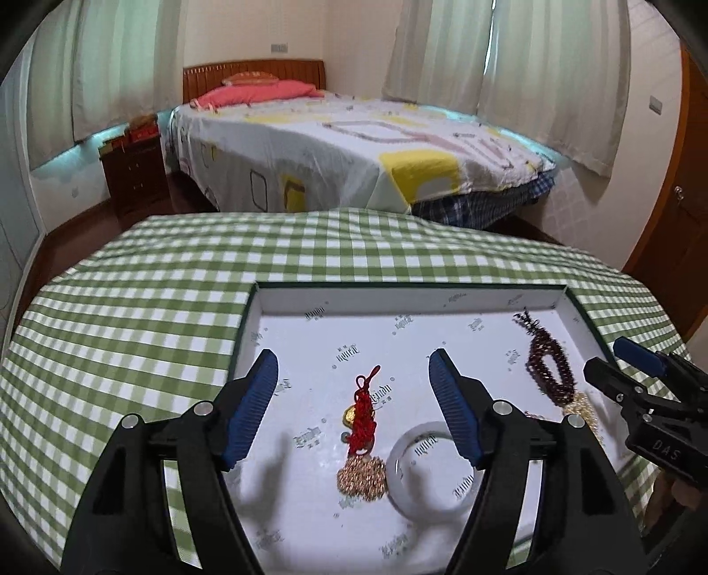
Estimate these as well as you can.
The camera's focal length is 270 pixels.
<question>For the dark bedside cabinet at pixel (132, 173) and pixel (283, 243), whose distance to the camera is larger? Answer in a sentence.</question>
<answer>The dark bedside cabinet at pixel (132, 173) is more distant.</answer>
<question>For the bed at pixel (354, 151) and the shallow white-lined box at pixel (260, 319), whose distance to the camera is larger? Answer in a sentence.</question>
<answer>The bed is more distant.</answer>
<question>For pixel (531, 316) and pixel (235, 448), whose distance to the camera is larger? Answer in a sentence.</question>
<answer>Pixel (531, 316) is more distant.</answer>
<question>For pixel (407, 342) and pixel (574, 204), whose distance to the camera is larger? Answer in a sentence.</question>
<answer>Pixel (574, 204) is more distant.</answer>
